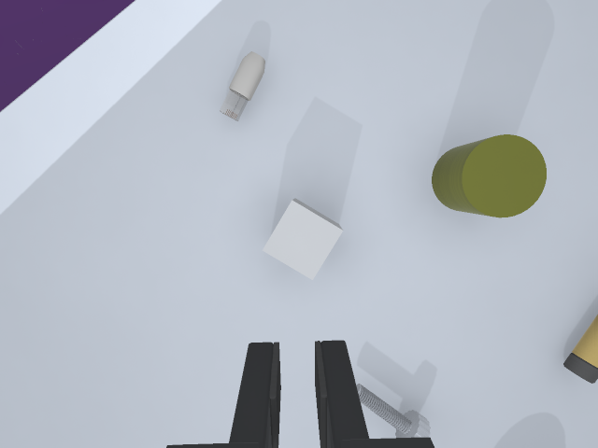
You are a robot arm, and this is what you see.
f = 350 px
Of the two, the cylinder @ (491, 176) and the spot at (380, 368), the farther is the spot at (380, 368).
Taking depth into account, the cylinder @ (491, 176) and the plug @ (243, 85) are 149 mm apart.
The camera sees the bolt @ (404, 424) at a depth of 227 mm.
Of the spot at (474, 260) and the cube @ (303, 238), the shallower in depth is the cube @ (303, 238).
